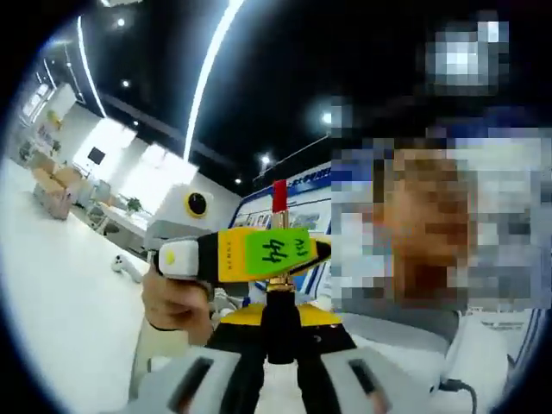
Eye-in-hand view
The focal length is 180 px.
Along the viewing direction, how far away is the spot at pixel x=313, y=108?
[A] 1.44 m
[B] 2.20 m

[B]

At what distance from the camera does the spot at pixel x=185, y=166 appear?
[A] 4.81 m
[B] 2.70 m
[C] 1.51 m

[A]

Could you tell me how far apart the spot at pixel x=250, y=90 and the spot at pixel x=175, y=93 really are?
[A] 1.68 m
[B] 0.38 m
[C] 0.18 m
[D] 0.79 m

[A]

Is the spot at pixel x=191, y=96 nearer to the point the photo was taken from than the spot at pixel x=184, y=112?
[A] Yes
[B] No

[A]

